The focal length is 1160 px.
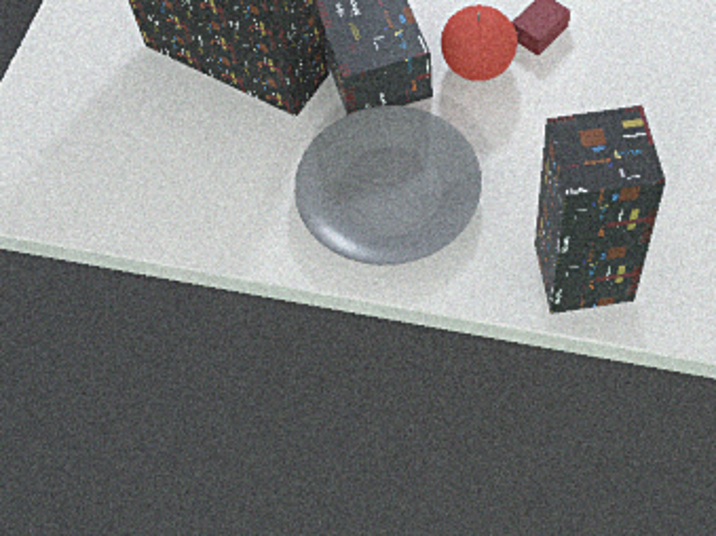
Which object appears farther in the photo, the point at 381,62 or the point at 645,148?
the point at 381,62

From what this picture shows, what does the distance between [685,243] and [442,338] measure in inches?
33.85

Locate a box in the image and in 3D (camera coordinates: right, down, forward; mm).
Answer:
(372,36), at (12, -207, 1030)

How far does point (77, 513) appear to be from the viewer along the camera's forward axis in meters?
1.75

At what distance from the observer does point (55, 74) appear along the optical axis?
44.26 inches

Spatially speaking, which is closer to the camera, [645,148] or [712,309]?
[645,148]

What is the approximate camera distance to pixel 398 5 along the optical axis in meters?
1.04

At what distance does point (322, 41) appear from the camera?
1.05 m

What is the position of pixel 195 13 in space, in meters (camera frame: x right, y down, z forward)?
(-0.143, -0.224, 1.020)

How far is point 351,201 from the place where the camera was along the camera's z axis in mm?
1027

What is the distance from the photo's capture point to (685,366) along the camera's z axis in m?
0.95

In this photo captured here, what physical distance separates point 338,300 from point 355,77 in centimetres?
19.7

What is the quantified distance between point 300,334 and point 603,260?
1.00m

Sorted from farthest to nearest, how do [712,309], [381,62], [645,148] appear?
[381,62]
[712,309]
[645,148]

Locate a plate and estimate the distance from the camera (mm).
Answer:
(387, 184), 1032 mm

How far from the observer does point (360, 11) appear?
104.4 centimetres

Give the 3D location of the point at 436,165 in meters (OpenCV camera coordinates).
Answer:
(0.070, -0.091, 1.035)

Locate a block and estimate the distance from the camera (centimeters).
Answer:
[541,24], 107.5 centimeters

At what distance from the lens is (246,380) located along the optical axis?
181.7cm

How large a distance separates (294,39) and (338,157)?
11.4 centimetres
